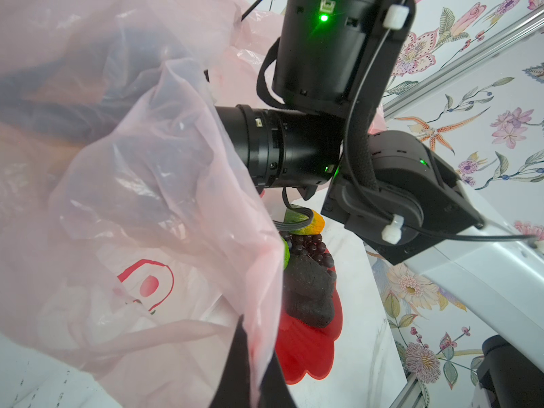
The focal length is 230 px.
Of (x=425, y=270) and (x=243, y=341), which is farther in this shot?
(x=425, y=270)

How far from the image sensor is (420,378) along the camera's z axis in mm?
691

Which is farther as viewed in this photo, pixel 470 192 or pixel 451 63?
pixel 451 63

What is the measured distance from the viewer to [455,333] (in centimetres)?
65.7

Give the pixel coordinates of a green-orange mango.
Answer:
(318, 223)

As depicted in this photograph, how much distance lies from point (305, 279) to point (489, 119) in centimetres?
70.3

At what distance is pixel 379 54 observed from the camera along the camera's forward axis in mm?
113

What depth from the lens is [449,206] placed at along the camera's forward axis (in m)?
0.151

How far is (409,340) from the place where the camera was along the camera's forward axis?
2.350 ft

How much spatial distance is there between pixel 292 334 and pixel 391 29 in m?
0.375

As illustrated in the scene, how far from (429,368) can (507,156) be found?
56.7cm

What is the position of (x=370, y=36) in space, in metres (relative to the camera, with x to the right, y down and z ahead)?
(0.046, -0.075, 0.112)

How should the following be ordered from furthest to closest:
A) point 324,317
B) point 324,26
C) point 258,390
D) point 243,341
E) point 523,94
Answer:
1. point 523,94
2. point 324,317
3. point 324,26
4. point 243,341
5. point 258,390

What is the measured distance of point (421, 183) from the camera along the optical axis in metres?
0.148

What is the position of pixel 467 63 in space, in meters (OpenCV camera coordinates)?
(0.552, -0.375, 0.694)

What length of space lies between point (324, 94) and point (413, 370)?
0.851m

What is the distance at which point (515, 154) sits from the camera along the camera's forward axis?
2.059 ft

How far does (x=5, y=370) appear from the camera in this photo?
0.515ft
